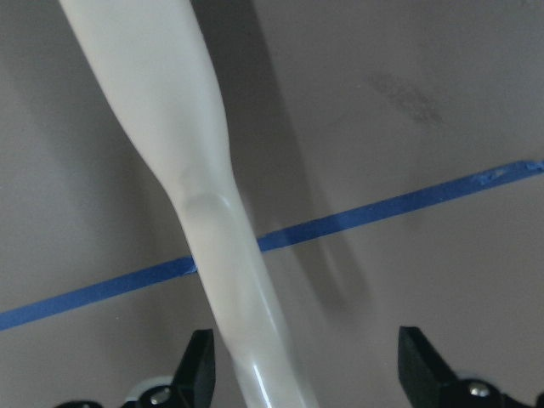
Let me know the depth of the surface at (506, 13). Give it in centimeters. Digits only.
16.9

Let me know the depth of the surface at (178, 378). Give it in centimeters. Digits only.
11.5

Let me know the depth of the surface at (263, 220). Give it in centimeters. Digits only.
19.7

Let me know the depth of the surface at (452, 353). Give it in centimeters. Digits only.
21.8

Let me know the depth of the surface at (351, 222). Give it in centimeters. Digits only.
19.5

Let me know the depth of the surface at (418, 354). Give it in centimeters. Digits only.
12.3

